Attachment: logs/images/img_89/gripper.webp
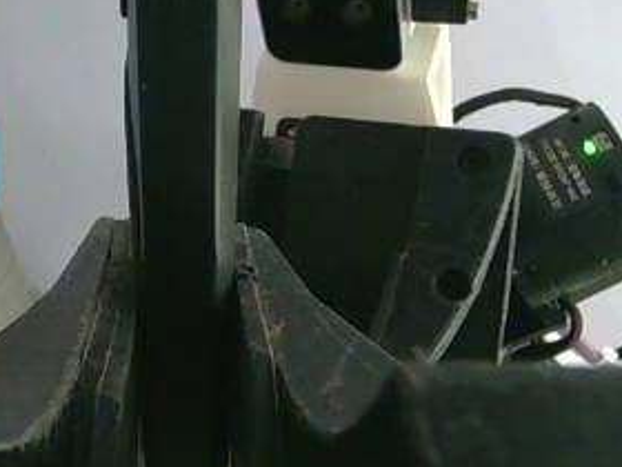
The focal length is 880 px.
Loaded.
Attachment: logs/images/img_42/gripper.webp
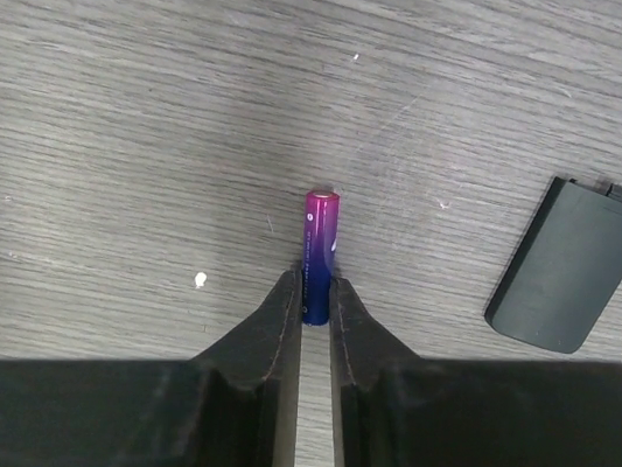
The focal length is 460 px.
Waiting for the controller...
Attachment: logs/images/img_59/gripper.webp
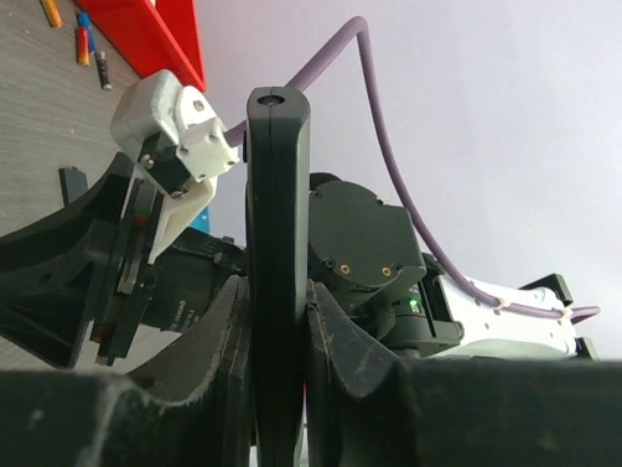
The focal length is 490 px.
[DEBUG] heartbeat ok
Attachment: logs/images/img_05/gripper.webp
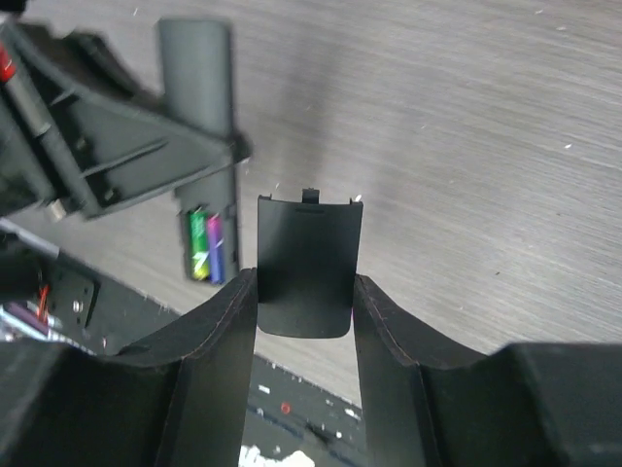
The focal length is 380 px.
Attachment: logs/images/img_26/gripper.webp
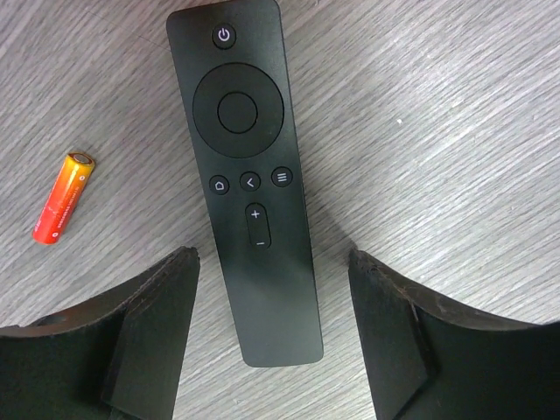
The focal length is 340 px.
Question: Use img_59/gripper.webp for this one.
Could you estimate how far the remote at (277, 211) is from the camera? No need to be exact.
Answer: 94mm.

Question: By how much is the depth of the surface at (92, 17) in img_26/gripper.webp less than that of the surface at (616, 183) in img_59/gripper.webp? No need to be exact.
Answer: 729mm.

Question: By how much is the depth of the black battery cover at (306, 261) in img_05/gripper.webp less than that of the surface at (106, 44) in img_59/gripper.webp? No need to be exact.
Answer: 421mm.

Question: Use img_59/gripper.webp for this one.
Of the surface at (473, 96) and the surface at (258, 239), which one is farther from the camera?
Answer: The surface at (473, 96).

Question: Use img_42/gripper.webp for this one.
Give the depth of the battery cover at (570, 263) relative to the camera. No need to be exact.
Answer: 149mm.

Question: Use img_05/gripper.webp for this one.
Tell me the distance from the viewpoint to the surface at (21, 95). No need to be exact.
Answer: 187mm.

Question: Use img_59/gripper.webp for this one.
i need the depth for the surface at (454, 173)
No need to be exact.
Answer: 854mm.

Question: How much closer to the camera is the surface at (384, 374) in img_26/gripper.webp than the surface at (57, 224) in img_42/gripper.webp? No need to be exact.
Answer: 39mm.

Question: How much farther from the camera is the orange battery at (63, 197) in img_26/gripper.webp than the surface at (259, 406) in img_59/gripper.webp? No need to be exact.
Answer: 23mm.

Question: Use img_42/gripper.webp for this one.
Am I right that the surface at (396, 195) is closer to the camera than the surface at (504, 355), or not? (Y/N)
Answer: Y.

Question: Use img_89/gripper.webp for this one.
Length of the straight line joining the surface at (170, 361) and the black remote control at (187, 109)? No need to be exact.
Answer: 34mm.

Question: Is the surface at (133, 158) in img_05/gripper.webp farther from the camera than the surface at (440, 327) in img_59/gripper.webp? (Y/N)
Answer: N.

